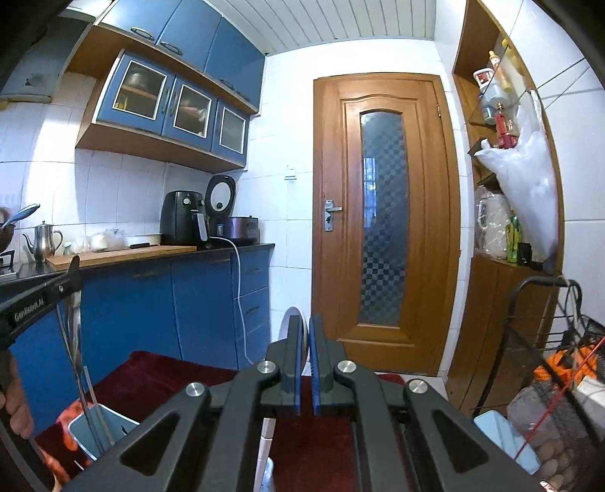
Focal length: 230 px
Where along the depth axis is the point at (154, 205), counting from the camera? 113.4 cm
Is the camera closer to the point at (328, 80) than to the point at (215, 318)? Nope
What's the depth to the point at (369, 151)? 119.2 cm
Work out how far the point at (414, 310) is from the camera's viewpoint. 120.8 cm
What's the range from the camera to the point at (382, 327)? 128.2 cm
